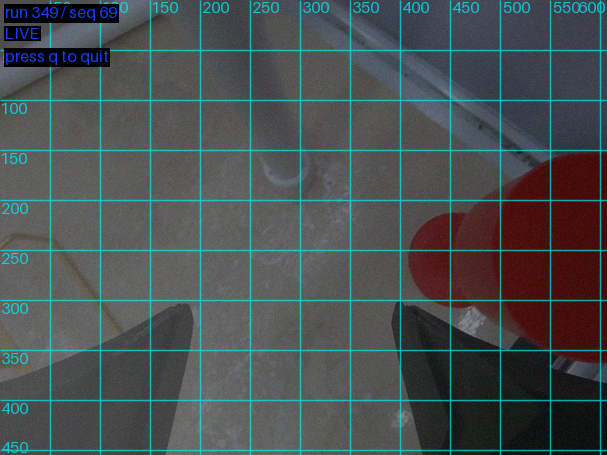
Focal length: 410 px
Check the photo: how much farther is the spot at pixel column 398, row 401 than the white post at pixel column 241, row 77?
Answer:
About 17.1 centimeters.
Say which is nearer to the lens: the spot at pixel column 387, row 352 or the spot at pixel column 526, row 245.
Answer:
The spot at pixel column 526, row 245 is closest.
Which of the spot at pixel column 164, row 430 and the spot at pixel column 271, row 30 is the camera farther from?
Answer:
The spot at pixel column 271, row 30.
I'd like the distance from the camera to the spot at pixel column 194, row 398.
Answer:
The depth is 32.7 centimeters.
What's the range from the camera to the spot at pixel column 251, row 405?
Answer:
Approximately 32.4 centimeters.
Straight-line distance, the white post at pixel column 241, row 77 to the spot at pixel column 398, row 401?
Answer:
Just about 27.2 centimeters.
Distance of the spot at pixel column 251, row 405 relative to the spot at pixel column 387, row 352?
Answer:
Estimated: 11.5 centimeters.
